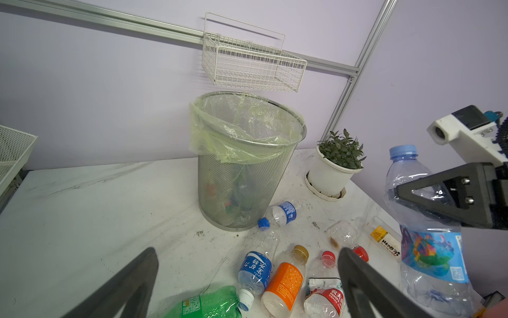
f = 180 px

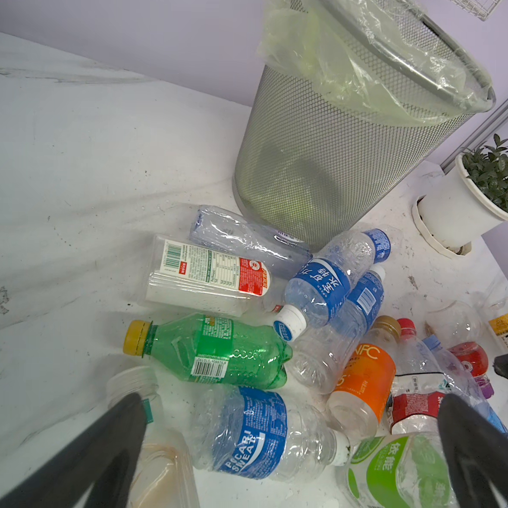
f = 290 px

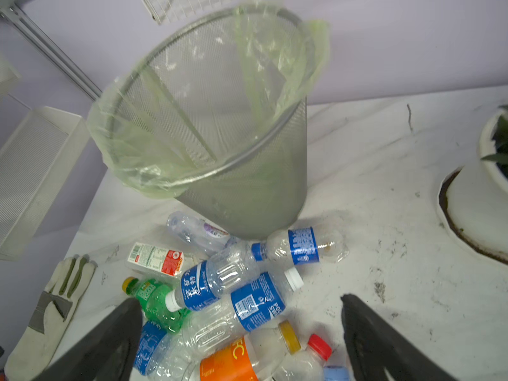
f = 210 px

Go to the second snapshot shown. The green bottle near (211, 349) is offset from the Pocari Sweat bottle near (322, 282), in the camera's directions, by 10.9 centimeters to the left, 5.3 centimeters down and 4.5 centimeters back.
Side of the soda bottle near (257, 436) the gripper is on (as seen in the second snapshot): right
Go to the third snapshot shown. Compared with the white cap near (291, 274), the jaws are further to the left in the image.
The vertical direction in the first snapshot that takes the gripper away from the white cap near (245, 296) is up.
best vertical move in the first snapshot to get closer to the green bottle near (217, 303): down
